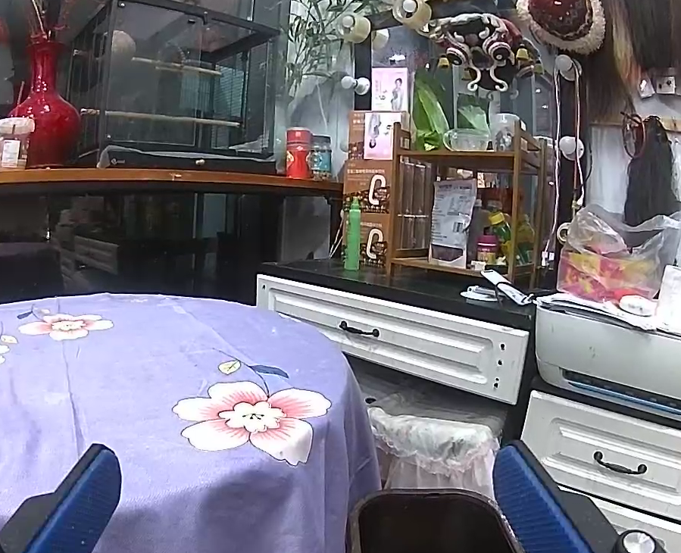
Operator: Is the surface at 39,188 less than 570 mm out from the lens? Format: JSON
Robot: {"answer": false}
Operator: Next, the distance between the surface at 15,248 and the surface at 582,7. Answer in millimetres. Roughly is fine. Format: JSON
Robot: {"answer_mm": 2363}
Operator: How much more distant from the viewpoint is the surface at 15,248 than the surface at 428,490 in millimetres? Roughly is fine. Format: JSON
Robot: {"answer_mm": 1228}
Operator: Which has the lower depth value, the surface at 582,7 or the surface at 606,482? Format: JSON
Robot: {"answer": "surface at 606,482"}
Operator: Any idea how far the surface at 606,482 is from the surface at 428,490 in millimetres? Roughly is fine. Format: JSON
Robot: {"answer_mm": 416}
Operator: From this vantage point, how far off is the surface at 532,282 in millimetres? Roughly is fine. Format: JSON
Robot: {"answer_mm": 1074}
